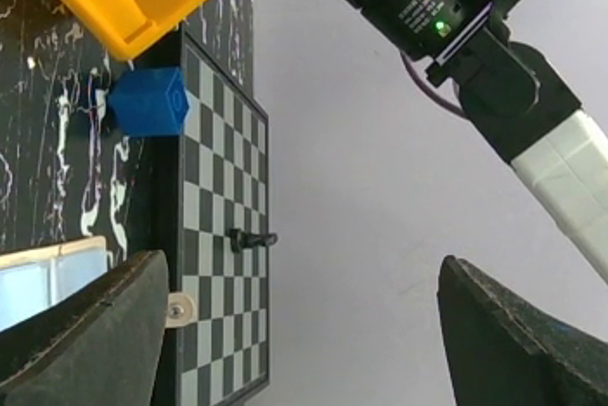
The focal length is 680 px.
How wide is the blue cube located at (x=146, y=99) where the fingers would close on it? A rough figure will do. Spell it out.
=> Five centimetres.
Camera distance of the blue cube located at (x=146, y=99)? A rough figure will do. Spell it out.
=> Forty-three centimetres.
